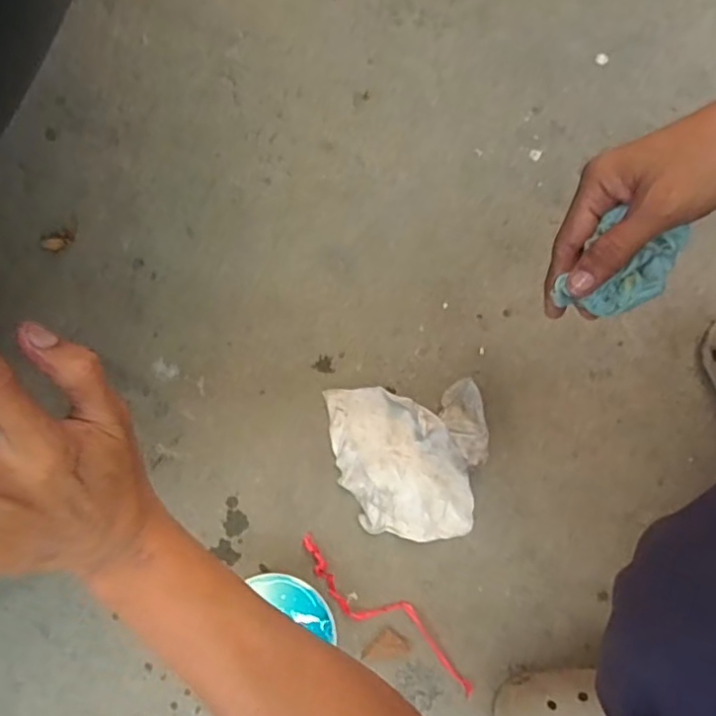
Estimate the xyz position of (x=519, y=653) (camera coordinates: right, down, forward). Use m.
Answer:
(0.157, 0.288, 0.569)

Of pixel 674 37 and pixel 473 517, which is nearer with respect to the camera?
pixel 473 517

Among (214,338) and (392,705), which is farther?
(214,338)

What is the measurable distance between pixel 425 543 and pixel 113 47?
0.71m

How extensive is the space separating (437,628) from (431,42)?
0.68 m

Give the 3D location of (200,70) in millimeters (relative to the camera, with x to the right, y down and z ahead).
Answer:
(-196, -356, 755)

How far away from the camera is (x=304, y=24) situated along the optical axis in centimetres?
76.6

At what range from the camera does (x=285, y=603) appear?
56.3 cm

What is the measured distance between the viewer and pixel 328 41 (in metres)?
0.76

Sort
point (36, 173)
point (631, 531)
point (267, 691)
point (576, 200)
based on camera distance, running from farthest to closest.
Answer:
1. point (36, 173)
2. point (631, 531)
3. point (576, 200)
4. point (267, 691)

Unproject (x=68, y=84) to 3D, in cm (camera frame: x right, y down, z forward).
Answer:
(-36.1, -34.0, 74.7)

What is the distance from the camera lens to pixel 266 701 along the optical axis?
0.30 meters

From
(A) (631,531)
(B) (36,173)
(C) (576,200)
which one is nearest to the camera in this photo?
(C) (576,200)

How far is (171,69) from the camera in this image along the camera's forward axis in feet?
2.46

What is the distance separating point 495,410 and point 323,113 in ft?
1.33

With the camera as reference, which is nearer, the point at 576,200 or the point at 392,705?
the point at 392,705

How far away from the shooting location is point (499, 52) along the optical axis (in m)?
0.75

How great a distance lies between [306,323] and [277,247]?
9.9 centimetres

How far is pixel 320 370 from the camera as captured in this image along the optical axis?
64.4 cm

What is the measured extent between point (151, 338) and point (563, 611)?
1.705ft

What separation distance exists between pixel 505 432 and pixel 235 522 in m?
0.30

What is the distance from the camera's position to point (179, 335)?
2.163 feet

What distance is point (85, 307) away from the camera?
2.221 feet
